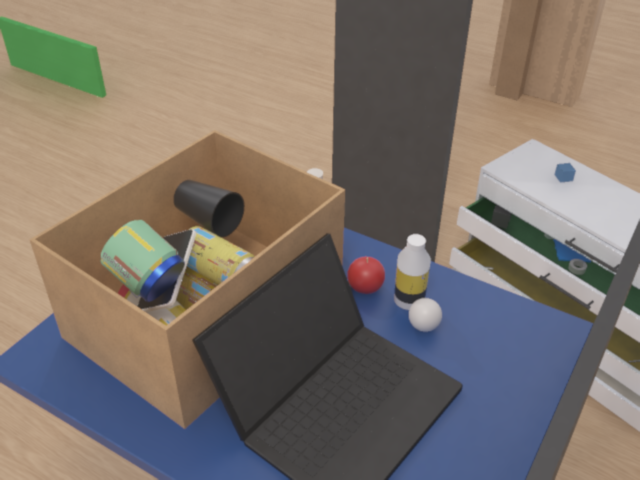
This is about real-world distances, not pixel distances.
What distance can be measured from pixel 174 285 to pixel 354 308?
31.0 cm

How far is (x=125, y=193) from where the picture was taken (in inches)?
47.82

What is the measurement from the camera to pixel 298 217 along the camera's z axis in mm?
1309

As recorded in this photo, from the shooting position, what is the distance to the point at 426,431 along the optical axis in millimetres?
1091

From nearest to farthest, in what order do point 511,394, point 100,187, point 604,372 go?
point 511,394, point 604,372, point 100,187

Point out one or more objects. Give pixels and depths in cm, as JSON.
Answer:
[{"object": "ball", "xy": [425, 314], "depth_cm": 122.0}, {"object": "laptop", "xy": [320, 377], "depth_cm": 116.2}]

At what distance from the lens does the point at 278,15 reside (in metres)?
4.278

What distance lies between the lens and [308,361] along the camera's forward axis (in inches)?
45.60

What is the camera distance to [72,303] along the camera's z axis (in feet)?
3.688

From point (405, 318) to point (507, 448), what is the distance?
0.294 metres

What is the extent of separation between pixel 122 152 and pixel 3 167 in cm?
49.3

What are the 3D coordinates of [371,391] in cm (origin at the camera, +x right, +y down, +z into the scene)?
(8.1, 23.9, 114.2)

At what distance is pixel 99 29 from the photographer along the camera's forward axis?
4114 mm

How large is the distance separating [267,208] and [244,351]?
1.199ft

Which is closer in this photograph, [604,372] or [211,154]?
[211,154]

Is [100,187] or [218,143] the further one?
[100,187]

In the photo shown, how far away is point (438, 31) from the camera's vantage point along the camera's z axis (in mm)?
2002

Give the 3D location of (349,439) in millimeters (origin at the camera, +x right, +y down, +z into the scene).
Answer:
(44, 296, 1075)
